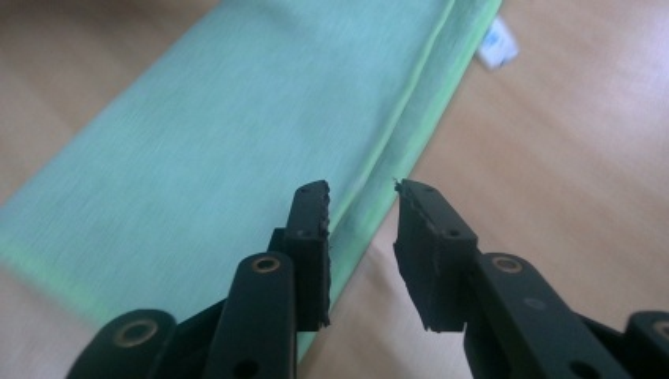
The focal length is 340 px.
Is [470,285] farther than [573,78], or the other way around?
[573,78]

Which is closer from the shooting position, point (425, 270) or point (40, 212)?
point (425, 270)

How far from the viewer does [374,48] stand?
0.176 meters

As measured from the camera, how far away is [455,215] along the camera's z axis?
8.0cm

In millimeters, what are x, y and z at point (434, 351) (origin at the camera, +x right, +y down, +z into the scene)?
(36, 58, 122)

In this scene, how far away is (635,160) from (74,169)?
0.250 meters

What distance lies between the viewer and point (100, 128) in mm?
157

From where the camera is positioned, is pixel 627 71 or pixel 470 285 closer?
pixel 470 285

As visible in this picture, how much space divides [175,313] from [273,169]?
6.7cm

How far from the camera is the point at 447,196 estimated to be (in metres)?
0.146

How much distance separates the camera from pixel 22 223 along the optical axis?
13.9 centimetres

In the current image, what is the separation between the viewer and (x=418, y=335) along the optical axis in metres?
0.124

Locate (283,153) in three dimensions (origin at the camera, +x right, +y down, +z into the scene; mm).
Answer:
(-23, -16, 153)

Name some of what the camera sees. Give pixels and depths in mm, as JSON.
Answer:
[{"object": "small white tag", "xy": [499, 43], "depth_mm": 182}]

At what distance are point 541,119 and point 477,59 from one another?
0.045 metres

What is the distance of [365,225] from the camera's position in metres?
0.140

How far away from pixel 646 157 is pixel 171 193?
211 millimetres

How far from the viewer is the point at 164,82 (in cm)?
16.9
